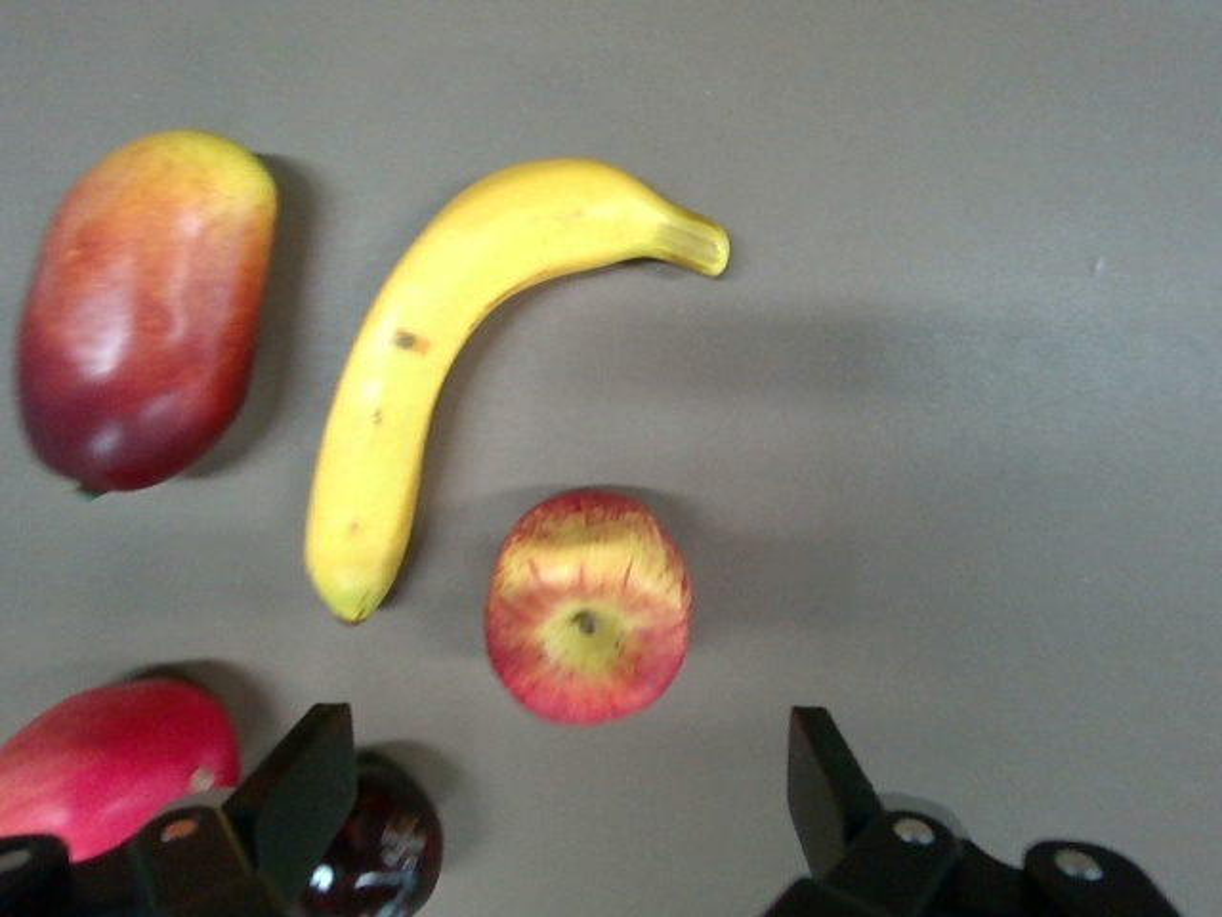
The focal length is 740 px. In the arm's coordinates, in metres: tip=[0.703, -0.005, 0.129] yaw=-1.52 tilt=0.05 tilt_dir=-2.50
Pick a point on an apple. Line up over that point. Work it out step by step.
Apple: at (589, 608)
Where the gripper would land: (578, 640)
Offset right in the picture ≈ 0.004 m
Offset up in the picture ≈ 0.010 m
Picture right, in the arm's axes = (cos(yaw), sin(yaw)) = (cos(-1.52), sin(-1.52)) = (0.051, -0.999)
Picture up, in the arm's axes = (-sin(yaw), cos(yaw)) = (0.999, 0.051)
Move = offset right * picture right + offset up * picture up = 0.004 * (0.051, -0.999) + 0.010 * (0.999, 0.051) = (0.010, -0.003) m
New position = tip + move = (0.703, -0.005) + (0.010, -0.003) = (0.713, -0.008) m
Distance to move = sqrt(0.010^2 + (-0.003)^2) = 0.010 m
Lined up before the move (within 0.02 m)? 0.010 < 0.02, so yes
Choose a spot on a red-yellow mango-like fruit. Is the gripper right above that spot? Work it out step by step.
Red-yellow mango-like fruit: at (144, 308)
Where the gripper would land: (578, 640)
Offset right in the picture ≈ -0.127 m
Offset up in the picture ≈ 0.104 m
Picture right, in the arm's axes = (cos(yaw), sin(yaw)) = (cos(-1.52), sin(-1.52)) = (0.051, -0.999)
Picture up, in the arm's axes = (-sin(yaw), cos(yaw)) = (0.999, 0.051)
Move = offset right * picture right + offset up * picture up = -0.127 * (0.051, -0.999) + 0.104 * (0.999, 0.051) = (0.097, 0.132) m
New position = tip + move = (0.703, -0.005) + (0.097, 0.132) = (0.800, 0.127) m
Distance to move = sqrt(0.097^2 + 0.132^2) = 0.164 m
Lined up (within 0.02 m)? 0.164 >= 0.02, so no
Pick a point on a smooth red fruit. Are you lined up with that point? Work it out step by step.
Smooth red fruit: at (96, 767)
Where the gripper would land: (578, 640)
Offset right in the picture ≈ -0.154 m
Offset up in the picture ≈ -0.039 m
Picture right, in the arm's axes = (cos(yaw), sin(yaw)) = (cos(-1.52), sin(-1.52)) = (0.051, -0.999)
Picture up, in the arm's axes = (-sin(yaw), cos(yaw)) = (0.999, 0.051)
Move = offset right * picture right + offset up * picture up = -0.154 * (0.051, -0.999) + (-0.039) * (0.999, 0.051) = (-0.047, 0.152) m
New position = tip + move = (0.703, -0.005) + (-0.047, 0.152) = (0.656, 0.147) m
Distance to move = sqrt((-0.047)^2 + 0.152^2) = 0.159 m
Lined up (within 0.02 m)? 0.159 >= 0.02, so no
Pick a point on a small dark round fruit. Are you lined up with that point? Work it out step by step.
Small dark round fruit: at (382, 853)
Where the gripper would land: (578, 640)
Offset right in the picture ≈ -0.070 m
Offset up in the picture ≈ -0.082 m
Picture right, in the arm's axes = (cos(yaw), sin(yaw)) = (cos(-1.52), sin(-1.52)) = (0.051, -0.999)
Picture up, in the arm's axes = (-sin(yaw), cos(yaw)) = (0.999, 0.051)
Move = offset right * picture right + offset up * picture up = -0.070 * (0.051, -0.999) + (-0.082) * (0.999, 0.051) = (-0.085, 0.066) m
New position = tip + move = (0.703, -0.005) + (-0.085, 0.066) = (0.618, 0.061) m
Distance to move = sqrt((-0.085)^2 + 0.066^2) = 0.108 m
Lined up (within 0.02 m)? 0.108 >= 0.02, so no
